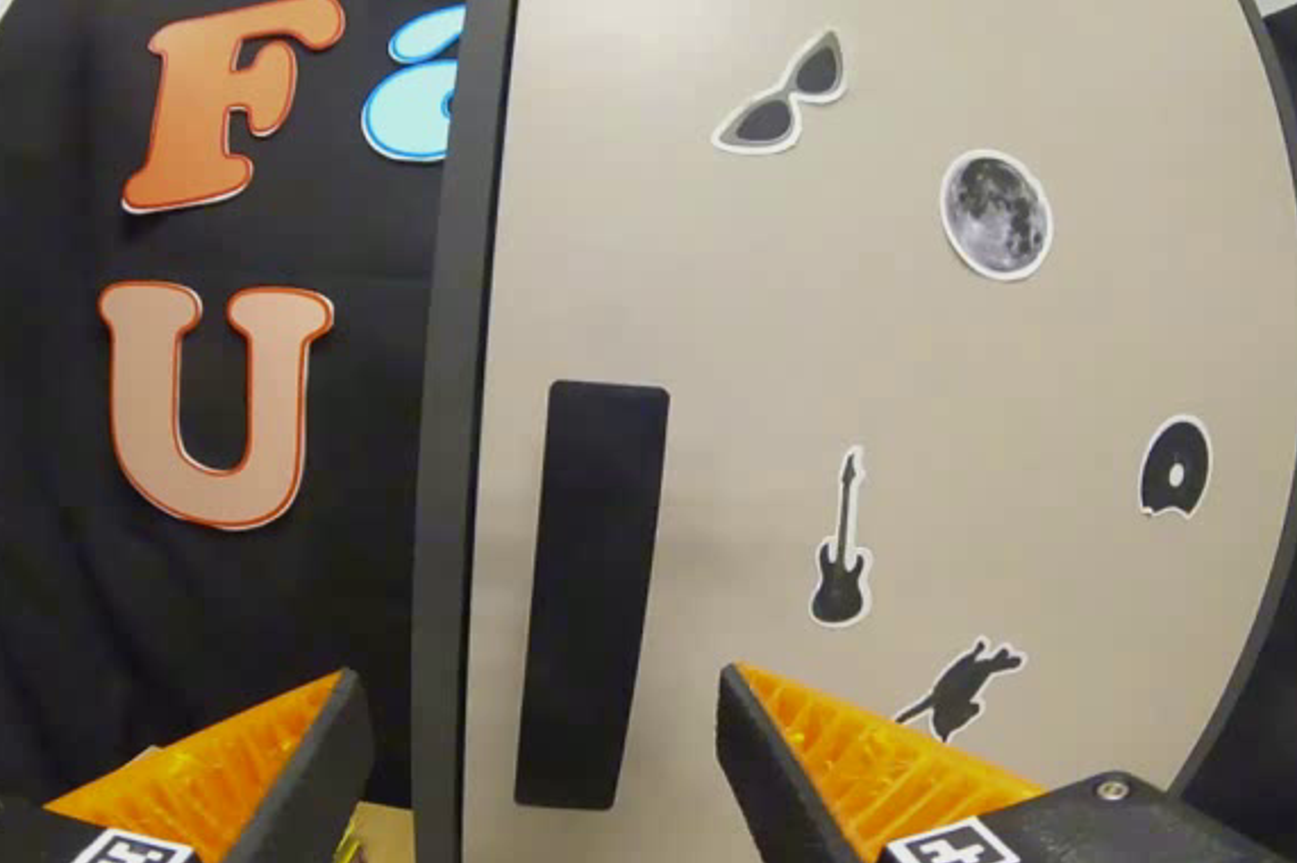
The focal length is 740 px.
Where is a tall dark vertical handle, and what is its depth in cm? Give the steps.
Pixel: (607, 414)
Endpoints: (533, 591), (646, 601)
Span in the image = √((646 − 533)² + (601 − 591)²) = 113 px
Real span ≈ 3.2 cm
Distance from the camera = focal length × real span ÷ span in the image = 740 × 3.2 ÷ 113 = 21.0 cm
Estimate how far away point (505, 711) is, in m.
0.211
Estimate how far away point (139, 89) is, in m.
0.793
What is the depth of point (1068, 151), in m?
0.205
